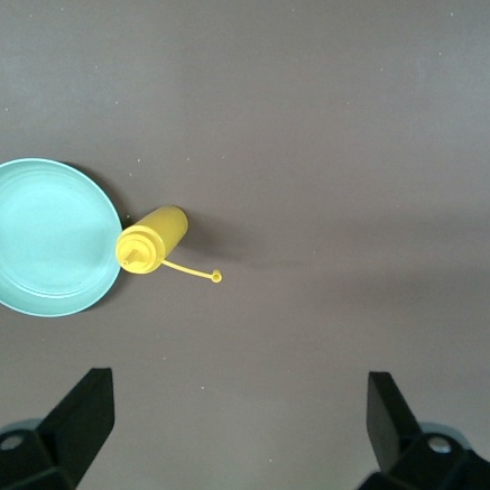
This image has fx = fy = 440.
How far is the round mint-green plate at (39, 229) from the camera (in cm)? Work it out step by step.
Real span ≈ 19.7 cm
Opposite edges: (36, 315), (41, 159)
Apparent span = √((41 − 36)² + (315 − 159)²) = 156 px
Depth = focal length × real span ÷ apparent span = 440 × 19.7 ÷ 156 = 55.6 cm
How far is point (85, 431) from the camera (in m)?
0.128
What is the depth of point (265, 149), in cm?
53.5
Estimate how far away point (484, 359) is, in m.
0.604
